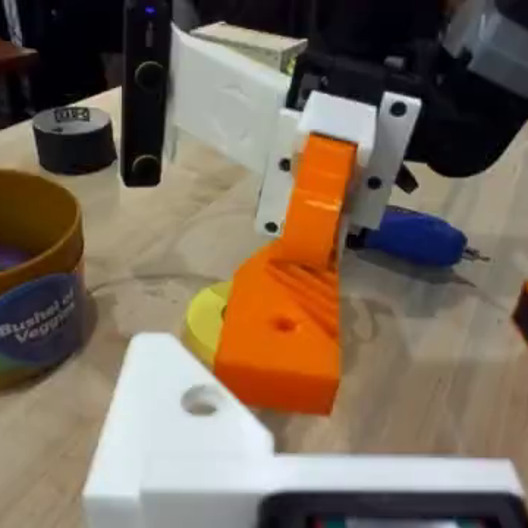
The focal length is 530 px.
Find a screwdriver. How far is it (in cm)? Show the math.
Pixel: (414, 233)
Opposite edges: (419, 265), (433, 215)
Size in pixels = sqrt((433 - 419)^2 + (265 - 215)^2) = 52 px
Real size: about 4.6 cm
Distance = focal length * real size / size in pixels = 530 * 4.6 / 52 = 46.9 cm
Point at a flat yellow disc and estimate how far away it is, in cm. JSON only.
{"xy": [201, 314], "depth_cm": 40.0}
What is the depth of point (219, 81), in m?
0.313
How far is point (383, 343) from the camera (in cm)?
41.1
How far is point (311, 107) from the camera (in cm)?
23.7
